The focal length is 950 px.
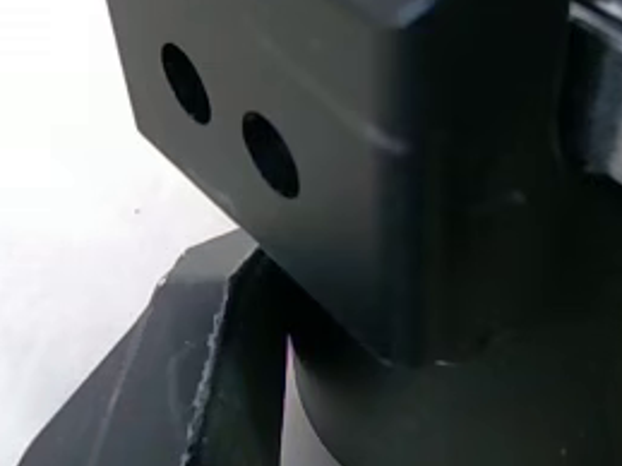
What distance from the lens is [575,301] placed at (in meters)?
0.061

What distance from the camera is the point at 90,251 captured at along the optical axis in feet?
0.392

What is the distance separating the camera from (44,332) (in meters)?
0.113

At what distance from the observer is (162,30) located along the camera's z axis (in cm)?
7.0

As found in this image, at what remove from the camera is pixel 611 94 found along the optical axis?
0.167 ft

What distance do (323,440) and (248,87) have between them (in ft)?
0.146

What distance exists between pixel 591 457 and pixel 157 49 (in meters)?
0.050

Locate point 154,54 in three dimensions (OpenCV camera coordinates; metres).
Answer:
(-0.011, -0.013, 0.072)

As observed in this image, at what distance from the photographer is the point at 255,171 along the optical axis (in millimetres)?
69

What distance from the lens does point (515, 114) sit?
0.170ft

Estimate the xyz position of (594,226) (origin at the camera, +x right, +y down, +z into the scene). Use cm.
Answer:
(1.8, 0.0, 5.8)

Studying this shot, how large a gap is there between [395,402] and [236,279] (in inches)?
0.73

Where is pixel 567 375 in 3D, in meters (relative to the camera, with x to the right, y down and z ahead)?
(0.021, 0.012, 0.075)

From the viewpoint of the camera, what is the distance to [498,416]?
0.079 metres

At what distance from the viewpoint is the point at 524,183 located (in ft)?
0.178
